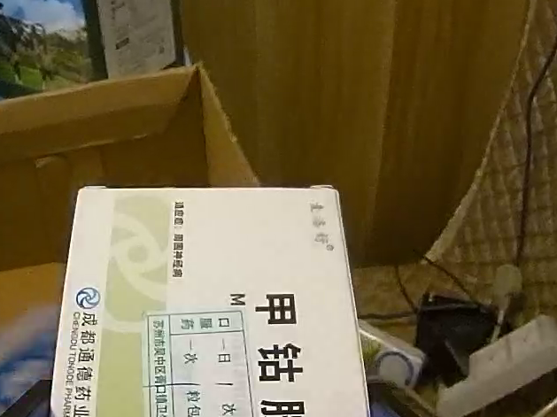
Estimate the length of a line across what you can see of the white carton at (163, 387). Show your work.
Actual span ≈ 6.2 cm
Opposite edges: (53, 385), (365, 392)
Span in the image = √((365 - 53)² + (392 - 385)²) = 312 px
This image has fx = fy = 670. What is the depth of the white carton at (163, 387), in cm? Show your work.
Distance = focal length · actual span / span in the image = 670 · 6.2 / 312 = 13.3 cm
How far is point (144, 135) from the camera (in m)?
0.398
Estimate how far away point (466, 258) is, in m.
0.839
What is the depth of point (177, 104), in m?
0.390
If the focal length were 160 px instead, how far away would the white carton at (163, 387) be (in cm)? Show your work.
Distance = focal length · actual span / span in the image = 160 · 6.2 / 312 = 3.2 cm
